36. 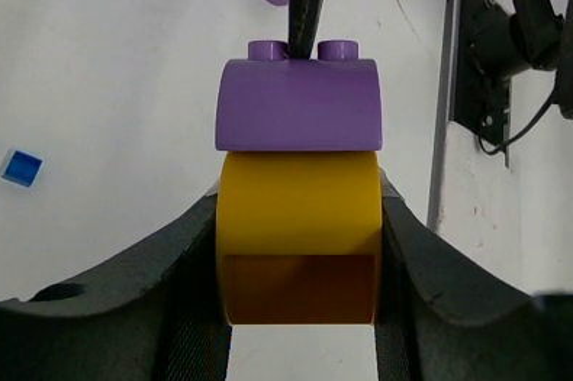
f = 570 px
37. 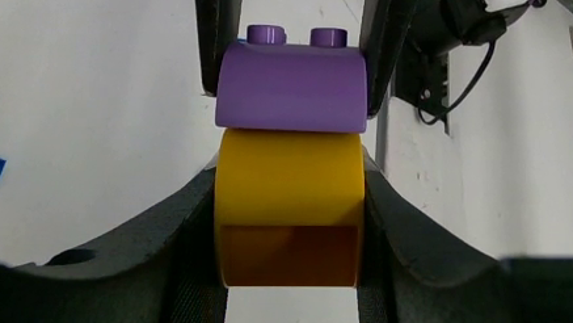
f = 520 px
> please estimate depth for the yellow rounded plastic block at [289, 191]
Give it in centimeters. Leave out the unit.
10.6
